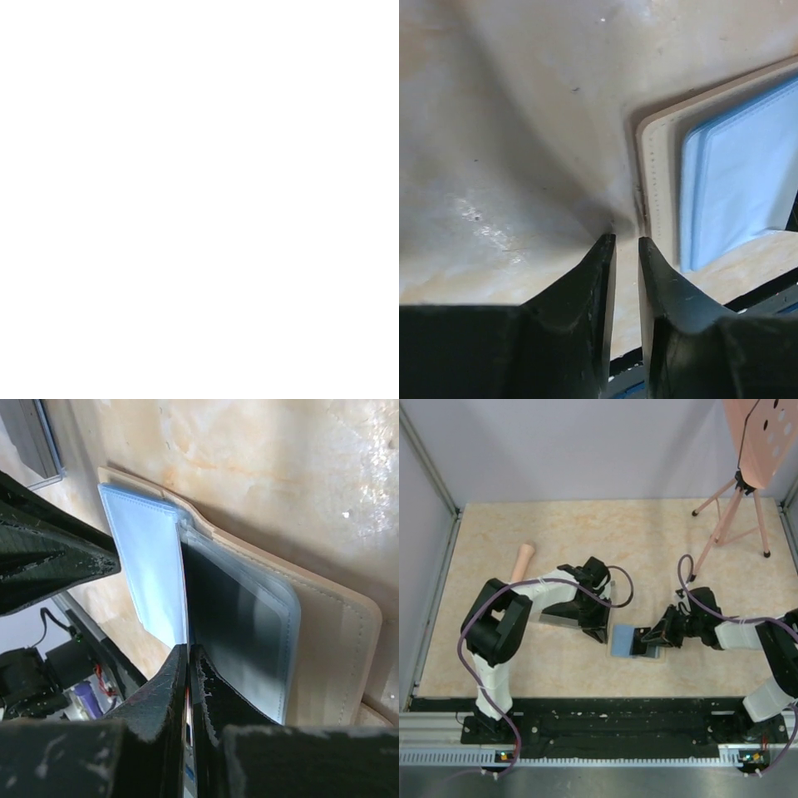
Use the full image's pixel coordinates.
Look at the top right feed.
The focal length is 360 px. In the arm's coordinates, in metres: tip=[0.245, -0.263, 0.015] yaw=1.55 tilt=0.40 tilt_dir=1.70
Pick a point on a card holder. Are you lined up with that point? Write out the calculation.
Card holder: pixel (658, 184)
Spot straight below the gripper: (620, 238)
Offset right in the picture ≈ 0.013 m
Offset up in the picture ≈ 0.031 m
Picture right, in the arm's axes = (cos(yaw), sin(yaw)) = (cos(1.55), sin(1.55)) = (0.021, 1.000)
Picture up, in the arm's axes = (-sin(yaw), cos(yaw)) = (-1.000, 0.021)
Move = offset right × picture right + offset up × picture up = 0.013 × (0.021, 1.000) + 0.031 × (-1.000, 0.021) = (-0.031, 0.014) m
Goal = tip + move = (0.245, -0.263) + (-0.031, 0.014) = (0.214, -0.249) m
Distance to move = √((-0.031)² + 0.014²) = 0.034 m
Lined up (within 0.02 m)? 0.034 ≥ 0.02, so no
